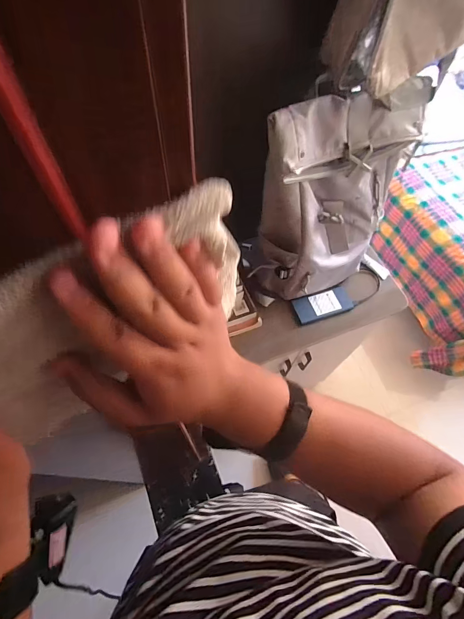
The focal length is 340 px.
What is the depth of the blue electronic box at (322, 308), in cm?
88.4
